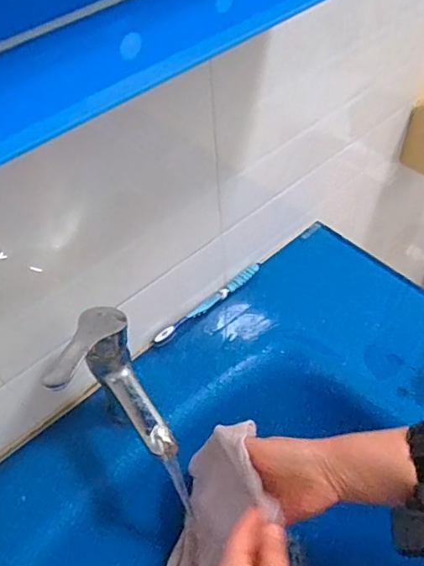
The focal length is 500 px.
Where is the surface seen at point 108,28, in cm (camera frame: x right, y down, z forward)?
(-7.5, -18.3, 36.9)

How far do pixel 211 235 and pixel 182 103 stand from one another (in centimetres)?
18.3

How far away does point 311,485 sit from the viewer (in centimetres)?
44.8

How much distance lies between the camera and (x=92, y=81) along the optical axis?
1.263 ft

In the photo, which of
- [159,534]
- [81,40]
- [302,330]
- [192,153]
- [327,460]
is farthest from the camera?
[302,330]

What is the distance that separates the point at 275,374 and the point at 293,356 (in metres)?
0.034

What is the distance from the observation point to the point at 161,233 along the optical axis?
22.61 inches

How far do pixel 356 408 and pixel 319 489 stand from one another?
185mm

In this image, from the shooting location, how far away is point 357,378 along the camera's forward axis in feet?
2.064

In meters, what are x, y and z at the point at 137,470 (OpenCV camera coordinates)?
(-0.087, 0.218, 0.574)

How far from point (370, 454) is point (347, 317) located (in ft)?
0.878

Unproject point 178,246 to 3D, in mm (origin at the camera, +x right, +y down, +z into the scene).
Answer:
(-40, -43, 597)

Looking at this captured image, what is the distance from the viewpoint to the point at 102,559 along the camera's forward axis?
21.31 inches

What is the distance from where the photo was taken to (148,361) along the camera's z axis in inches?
24.67

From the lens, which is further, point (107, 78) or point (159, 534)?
point (159, 534)

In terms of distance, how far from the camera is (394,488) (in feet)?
1.339

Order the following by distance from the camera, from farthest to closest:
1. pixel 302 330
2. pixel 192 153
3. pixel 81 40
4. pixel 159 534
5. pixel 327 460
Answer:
pixel 302 330, pixel 159 534, pixel 192 153, pixel 327 460, pixel 81 40

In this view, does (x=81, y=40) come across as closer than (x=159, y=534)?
Yes

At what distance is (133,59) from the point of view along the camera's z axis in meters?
0.395

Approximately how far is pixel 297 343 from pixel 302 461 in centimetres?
22.7

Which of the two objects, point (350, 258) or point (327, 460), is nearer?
point (327, 460)

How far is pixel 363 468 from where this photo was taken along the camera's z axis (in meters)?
0.424

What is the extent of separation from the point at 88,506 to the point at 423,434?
0.365m
